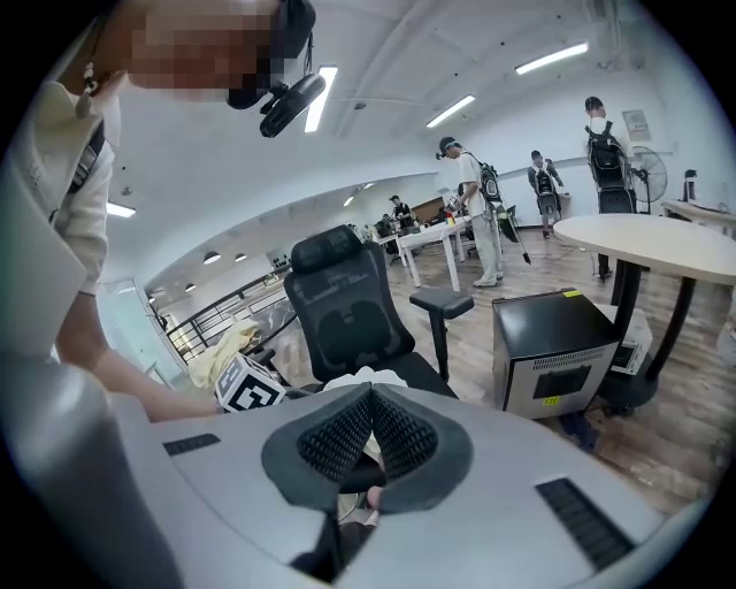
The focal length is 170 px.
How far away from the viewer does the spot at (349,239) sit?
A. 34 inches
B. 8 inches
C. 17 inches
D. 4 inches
A.
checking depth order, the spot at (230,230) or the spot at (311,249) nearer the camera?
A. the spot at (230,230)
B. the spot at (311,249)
B.
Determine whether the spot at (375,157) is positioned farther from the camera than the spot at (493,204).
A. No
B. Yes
B.
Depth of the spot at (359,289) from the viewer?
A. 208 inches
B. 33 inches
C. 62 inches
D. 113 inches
B.
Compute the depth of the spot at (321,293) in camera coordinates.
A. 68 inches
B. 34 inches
B.
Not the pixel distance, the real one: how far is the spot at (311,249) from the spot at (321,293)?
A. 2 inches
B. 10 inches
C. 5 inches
B.
